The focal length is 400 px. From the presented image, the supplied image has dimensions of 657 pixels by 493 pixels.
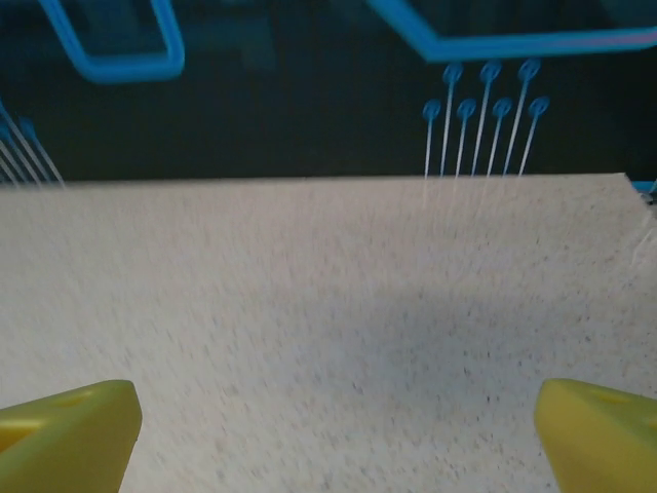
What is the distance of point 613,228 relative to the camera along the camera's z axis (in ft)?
1.317

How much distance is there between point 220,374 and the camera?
0.330 meters

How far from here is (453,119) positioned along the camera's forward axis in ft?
1.445

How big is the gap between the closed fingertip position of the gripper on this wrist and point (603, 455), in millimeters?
52

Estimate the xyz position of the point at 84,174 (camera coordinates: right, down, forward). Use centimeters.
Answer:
(-33.9, -10.6, 55.1)

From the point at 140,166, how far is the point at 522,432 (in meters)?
0.521

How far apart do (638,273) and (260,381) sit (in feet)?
1.139

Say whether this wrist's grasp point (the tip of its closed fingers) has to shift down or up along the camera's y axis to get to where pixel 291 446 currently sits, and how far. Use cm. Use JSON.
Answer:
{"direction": "down", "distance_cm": 10.4}

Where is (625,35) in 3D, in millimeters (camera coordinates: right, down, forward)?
(271, -197, 365)

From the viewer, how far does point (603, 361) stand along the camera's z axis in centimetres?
30.5

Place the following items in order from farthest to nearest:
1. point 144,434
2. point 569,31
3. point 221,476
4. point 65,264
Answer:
point 65,264 > point 569,31 > point 144,434 > point 221,476

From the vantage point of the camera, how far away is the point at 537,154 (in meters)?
0.457

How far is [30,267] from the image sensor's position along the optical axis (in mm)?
446

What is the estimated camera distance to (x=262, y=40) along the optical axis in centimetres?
40.5

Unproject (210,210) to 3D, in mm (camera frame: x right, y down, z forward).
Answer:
(-145, -49, 489)

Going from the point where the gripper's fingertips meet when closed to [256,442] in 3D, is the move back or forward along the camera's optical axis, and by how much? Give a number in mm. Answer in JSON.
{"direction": "forward", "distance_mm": 196}

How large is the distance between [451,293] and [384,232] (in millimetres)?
102

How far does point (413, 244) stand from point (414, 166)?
122 millimetres

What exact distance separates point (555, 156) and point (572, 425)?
45.3cm

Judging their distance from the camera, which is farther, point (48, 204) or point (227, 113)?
point (48, 204)

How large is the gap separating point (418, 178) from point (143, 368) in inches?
14.22

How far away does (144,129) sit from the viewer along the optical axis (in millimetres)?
492

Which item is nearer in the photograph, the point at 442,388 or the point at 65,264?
the point at 442,388

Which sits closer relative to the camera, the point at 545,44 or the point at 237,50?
the point at 545,44

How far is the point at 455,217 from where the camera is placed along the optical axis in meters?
0.437

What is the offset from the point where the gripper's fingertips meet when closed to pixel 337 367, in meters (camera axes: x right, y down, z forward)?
(0.004, 0.060, 0.232)

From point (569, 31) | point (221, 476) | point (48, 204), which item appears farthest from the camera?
point (48, 204)
